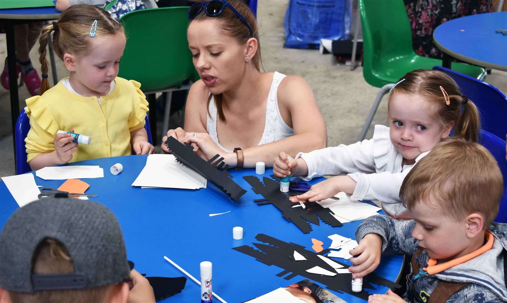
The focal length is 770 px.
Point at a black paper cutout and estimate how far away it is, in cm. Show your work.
Location: (300, 267)
Endpoints: (233, 247), (399, 287)
Apparent span = √((399 - 233)² + (287 - 247)²) = 171 px
Real span ≈ 35.6 cm
Depth = focal length · real span / apparent span = 770 · 35.6 / 171 = 160.3 cm
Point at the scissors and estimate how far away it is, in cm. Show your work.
Location: (54, 192)
Endpoints: (40, 192), (96, 195)
Apparent span = √((96 - 40)² + (195 - 192)²) = 56 px
Real span ≈ 13.2 cm
Depth = focal length · real span / apparent span = 770 · 13.2 / 56 = 181.5 cm
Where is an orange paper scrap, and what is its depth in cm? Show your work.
Location: (74, 186)
Endpoints: (58, 187), (89, 186)
Apparent span = √((89 - 58)² + (187 - 186)²) = 31 px
Real span ≈ 7.7 cm
Depth = focal length · real span / apparent span = 770 · 7.7 / 31 = 191.3 cm
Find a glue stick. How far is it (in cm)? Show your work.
Location: (357, 282)
Endpoints: (355, 255), (357, 292)
Apparent span = √((357 - 355)² + (292 - 255)²) = 37 px
Real span ≈ 7.3 cm
Depth = focal length · real span / apparent span = 770 · 7.3 / 37 = 151.9 cm
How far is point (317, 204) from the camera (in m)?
1.844
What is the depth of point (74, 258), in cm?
115.0
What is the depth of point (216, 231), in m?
1.710
